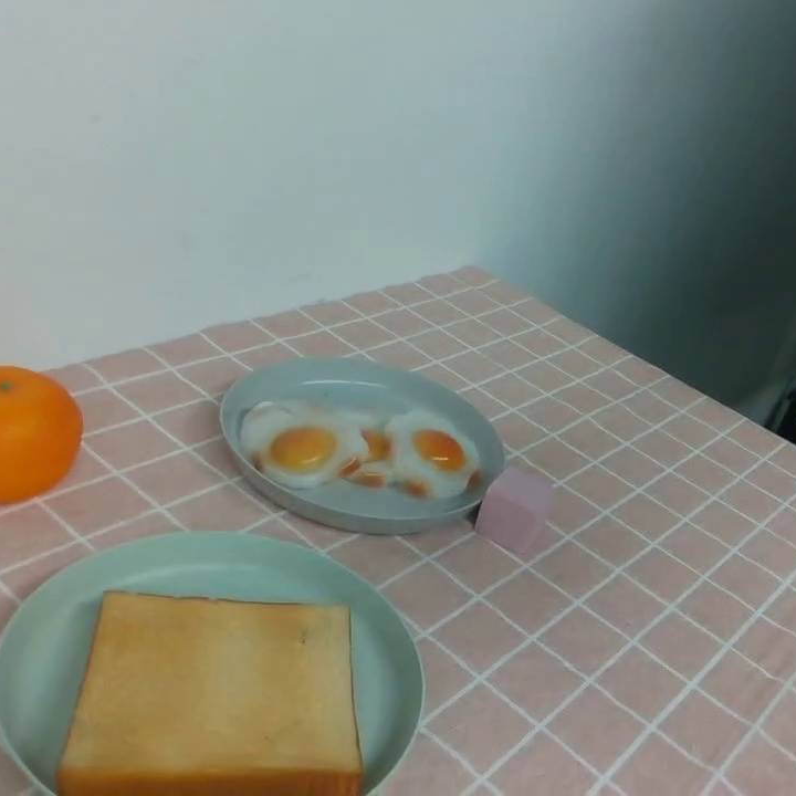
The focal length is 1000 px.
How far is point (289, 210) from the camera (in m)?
0.736
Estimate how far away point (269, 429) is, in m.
0.661
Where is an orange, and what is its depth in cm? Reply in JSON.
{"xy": [2, 421], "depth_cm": 50.7}
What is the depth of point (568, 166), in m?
0.985
